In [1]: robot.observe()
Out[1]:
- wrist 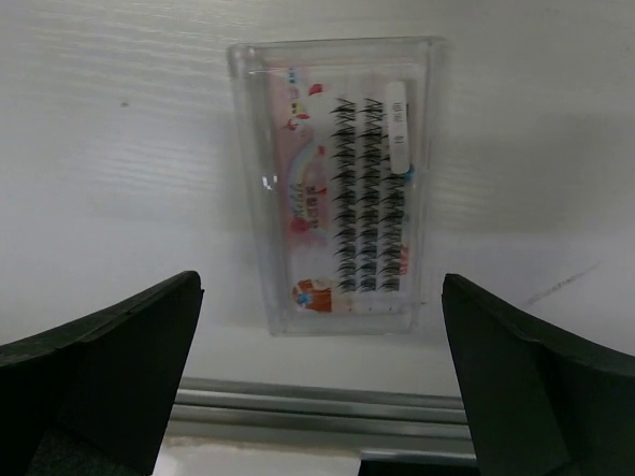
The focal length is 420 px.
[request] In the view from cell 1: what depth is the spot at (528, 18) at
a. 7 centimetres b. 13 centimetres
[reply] b. 13 centimetres
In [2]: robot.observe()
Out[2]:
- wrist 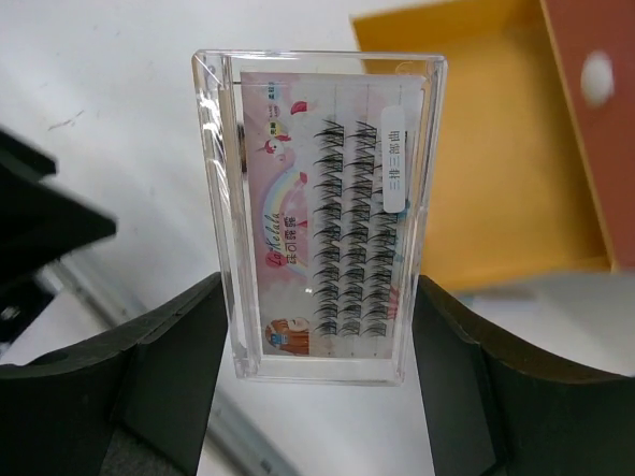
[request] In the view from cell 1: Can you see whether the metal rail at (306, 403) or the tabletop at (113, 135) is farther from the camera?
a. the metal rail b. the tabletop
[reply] a. the metal rail
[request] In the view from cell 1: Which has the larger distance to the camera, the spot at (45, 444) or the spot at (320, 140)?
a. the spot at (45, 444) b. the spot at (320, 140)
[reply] b. the spot at (320, 140)
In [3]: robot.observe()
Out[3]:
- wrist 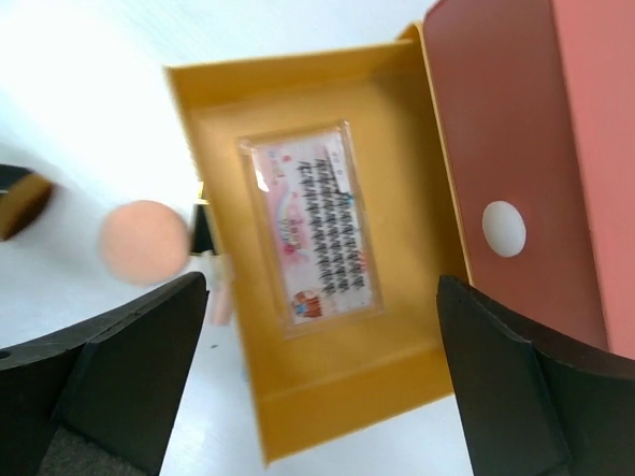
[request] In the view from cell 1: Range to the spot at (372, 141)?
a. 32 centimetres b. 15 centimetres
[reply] b. 15 centimetres
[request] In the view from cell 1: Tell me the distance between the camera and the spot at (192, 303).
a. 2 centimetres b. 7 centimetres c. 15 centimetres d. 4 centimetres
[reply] c. 15 centimetres
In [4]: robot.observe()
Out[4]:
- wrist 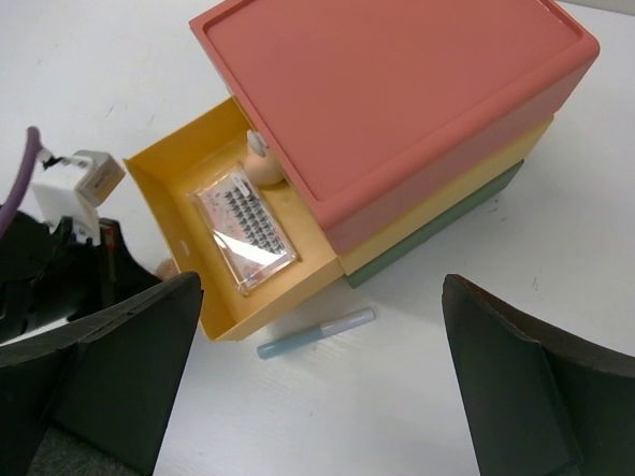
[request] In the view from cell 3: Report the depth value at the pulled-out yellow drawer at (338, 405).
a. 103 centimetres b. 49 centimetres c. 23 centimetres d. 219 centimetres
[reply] c. 23 centimetres
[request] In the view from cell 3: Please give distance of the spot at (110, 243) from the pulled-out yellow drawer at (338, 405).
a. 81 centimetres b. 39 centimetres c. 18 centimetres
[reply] c. 18 centimetres
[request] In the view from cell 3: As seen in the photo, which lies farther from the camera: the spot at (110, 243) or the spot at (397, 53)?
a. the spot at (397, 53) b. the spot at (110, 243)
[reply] b. the spot at (110, 243)
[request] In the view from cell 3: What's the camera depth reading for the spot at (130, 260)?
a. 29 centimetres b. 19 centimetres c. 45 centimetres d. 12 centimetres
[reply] a. 29 centimetres
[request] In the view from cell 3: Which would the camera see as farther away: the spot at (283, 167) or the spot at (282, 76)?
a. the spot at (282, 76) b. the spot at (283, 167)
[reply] b. the spot at (283, 167)
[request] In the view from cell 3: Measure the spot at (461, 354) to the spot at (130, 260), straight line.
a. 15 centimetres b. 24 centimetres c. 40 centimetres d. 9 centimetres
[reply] b. 24 centimetres
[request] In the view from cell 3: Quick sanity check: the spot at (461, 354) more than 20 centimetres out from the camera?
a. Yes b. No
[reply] b. No
